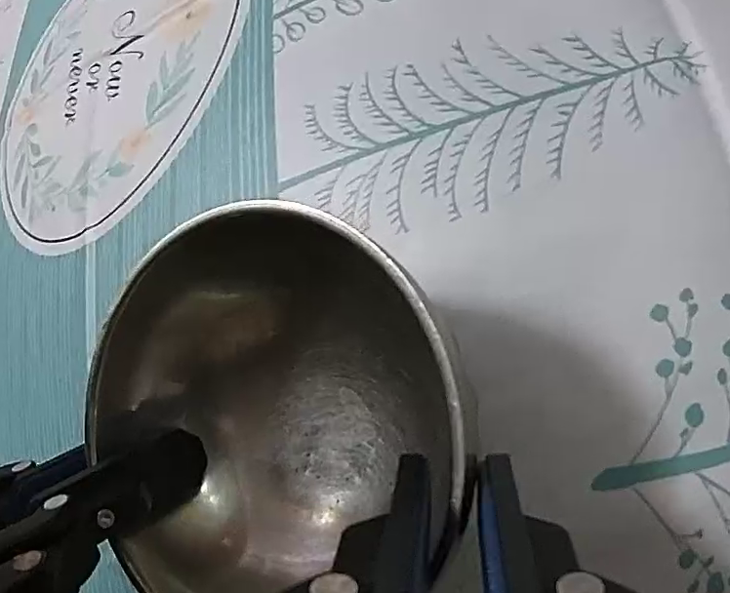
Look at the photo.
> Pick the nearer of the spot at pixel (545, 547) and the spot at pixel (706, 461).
The spot at pixel (545, 547) is closer to the camera.
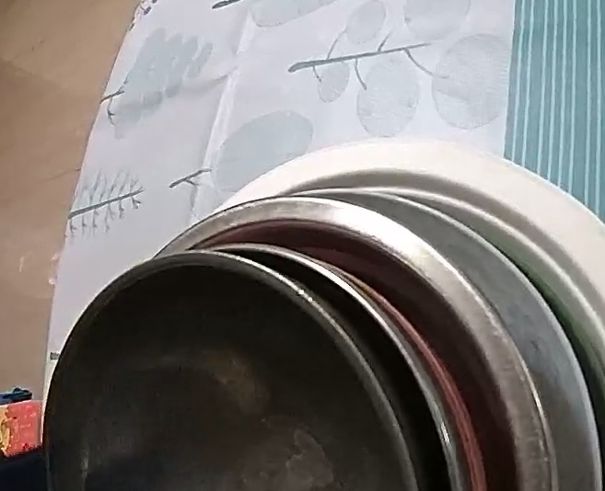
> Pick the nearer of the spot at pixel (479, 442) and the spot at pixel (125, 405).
The spot at pixel (479, 442) is closer to the camera.
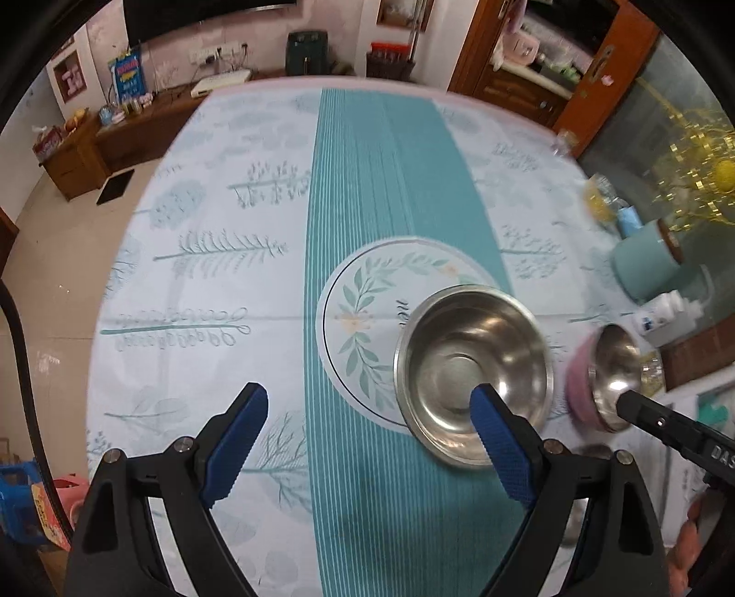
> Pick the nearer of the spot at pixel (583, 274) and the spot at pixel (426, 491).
The spot at pixel (426, 491) is closer to the camera.
